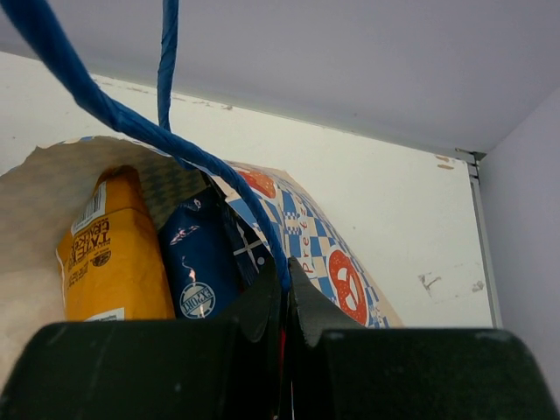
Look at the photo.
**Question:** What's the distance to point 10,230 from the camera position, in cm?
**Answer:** The depth is 23.2 centimeters.

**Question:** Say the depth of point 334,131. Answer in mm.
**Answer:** Point 334,131 sits about 612 millimeters away.

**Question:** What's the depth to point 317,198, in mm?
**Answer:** I'd estimate 536 millimeters.

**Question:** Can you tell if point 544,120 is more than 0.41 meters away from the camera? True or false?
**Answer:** True

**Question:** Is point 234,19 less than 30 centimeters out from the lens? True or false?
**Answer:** False

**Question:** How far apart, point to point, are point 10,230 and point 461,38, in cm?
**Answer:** ~57.2 centimeters

